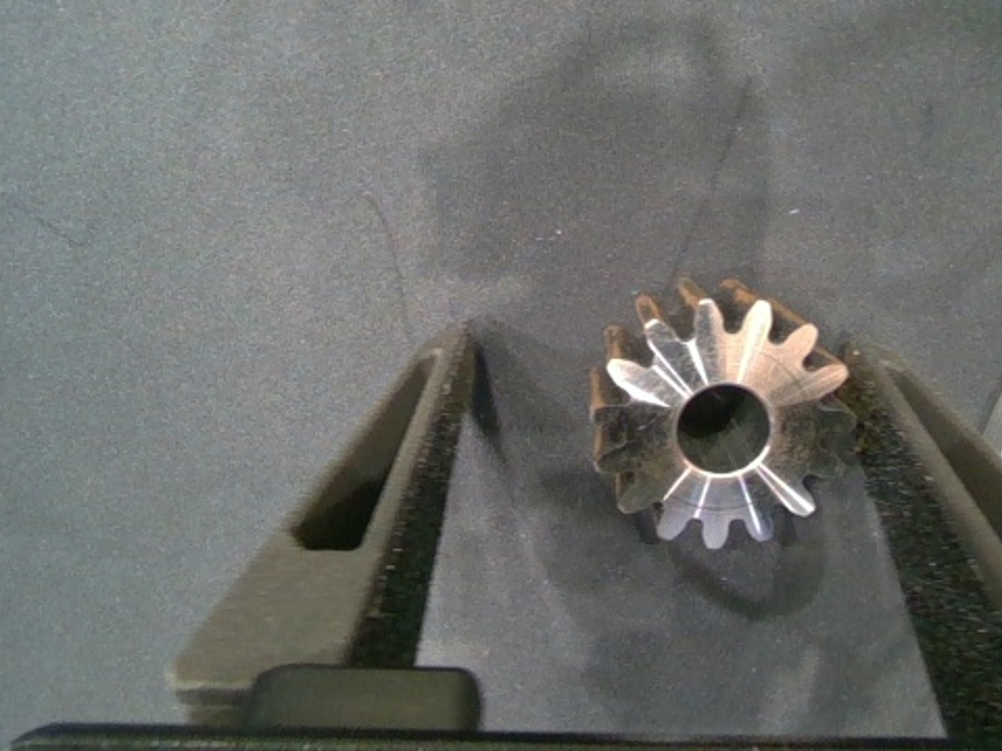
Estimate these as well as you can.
The z-distance from the camera to the small silvery toothed metal gear is 12.0 centimeters.
For the small silvery toothed metal gear, the width is 4.3 centimeters.
